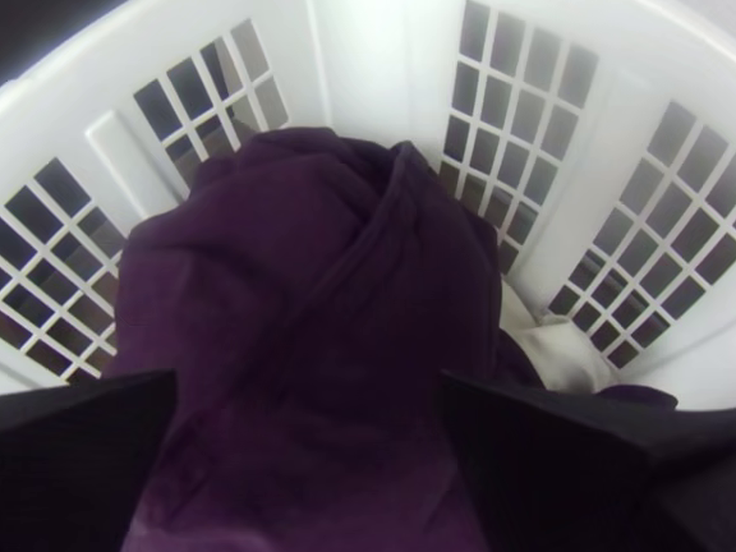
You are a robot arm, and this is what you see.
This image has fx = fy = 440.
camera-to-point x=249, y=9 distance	21.9 cm
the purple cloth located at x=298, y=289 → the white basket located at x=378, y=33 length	18.8 cm
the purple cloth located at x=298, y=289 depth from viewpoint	16.7 cm
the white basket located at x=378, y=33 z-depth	25.5 cm
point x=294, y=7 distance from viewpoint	23.7 cm
